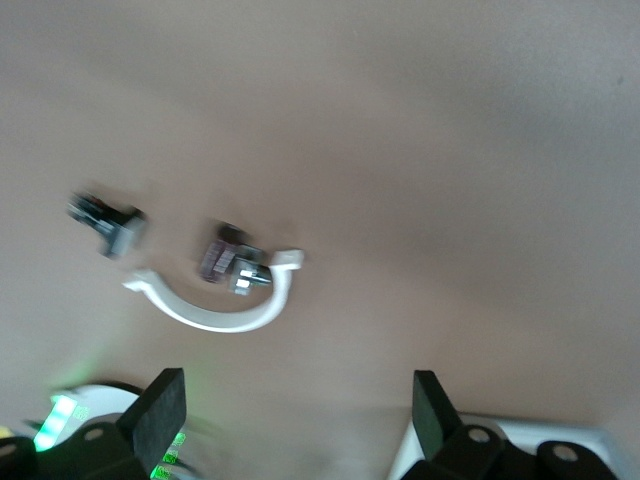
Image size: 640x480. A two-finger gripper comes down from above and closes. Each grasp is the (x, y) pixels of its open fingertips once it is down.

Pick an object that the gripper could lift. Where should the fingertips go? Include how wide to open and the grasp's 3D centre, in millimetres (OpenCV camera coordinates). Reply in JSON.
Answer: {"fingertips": [[61, 201], [151, 229]], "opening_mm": 90, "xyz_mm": [-217, -29, 388]}

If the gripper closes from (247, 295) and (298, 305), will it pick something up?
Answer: Yes

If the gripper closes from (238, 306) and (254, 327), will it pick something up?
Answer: Yes

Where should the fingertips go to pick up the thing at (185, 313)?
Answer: [[232, 300], [243, 333]]

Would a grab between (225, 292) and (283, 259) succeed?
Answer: No

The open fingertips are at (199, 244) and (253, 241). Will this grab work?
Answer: Yes

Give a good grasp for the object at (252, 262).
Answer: [[206, 230], [258, 288]]

